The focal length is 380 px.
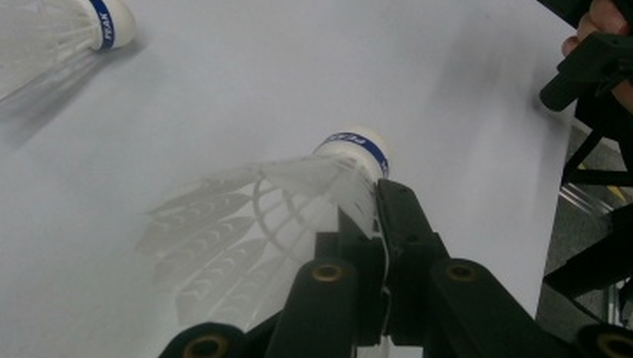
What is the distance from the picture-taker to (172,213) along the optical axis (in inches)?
7.22

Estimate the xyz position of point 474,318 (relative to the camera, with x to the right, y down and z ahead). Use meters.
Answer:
(0.025, 0.022, 0.057)

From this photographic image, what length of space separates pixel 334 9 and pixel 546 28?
235 millimetres

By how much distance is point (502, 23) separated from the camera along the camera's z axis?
1.157 feet

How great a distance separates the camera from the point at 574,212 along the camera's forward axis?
51.77 inches

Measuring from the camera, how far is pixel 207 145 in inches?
8.11

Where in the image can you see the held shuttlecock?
(315, 196)

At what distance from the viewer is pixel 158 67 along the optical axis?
219mm

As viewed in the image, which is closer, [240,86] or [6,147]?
[6,147]

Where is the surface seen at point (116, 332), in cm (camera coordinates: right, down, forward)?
(-8.1, 6.3, 15.6)

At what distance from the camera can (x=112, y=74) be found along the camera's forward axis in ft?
0.68

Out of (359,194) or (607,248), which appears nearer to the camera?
(359,194)

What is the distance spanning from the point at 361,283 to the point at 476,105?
0.25m

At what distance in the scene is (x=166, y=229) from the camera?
18.0cm

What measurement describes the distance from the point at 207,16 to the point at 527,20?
0.31 meters

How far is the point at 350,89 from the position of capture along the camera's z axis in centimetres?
25.7

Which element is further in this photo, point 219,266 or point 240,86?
point 240,86

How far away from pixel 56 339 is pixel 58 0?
14.9 cm
